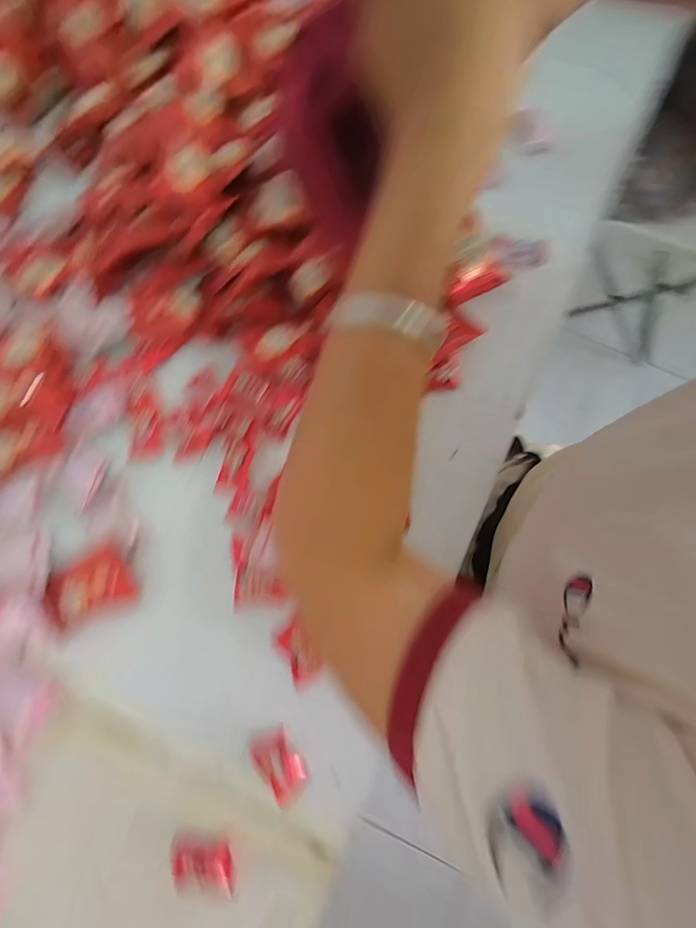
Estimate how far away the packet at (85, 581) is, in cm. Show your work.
Opposite edges: (43, 606), (133, 567)
True size: about 7.5 cm
Apparent size = sqrt((133 - 43)^2 + (606 - 567)^2) = 98 px
Focal length: about 410 px
Depth = focal length * true size / apparent size = 410 * 7.5 / 98 = 31.4 cm
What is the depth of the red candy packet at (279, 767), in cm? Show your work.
Opposite edges: (256, 734), (297, 796)
True size: about 5.4 cm
Apparent size = sqrt((297 - 256)^2 + (796 - 734)^2) = 74 px
Depth = focal length * true size / apparent size = 410 * 5.4 / 74 = 29.9 cm
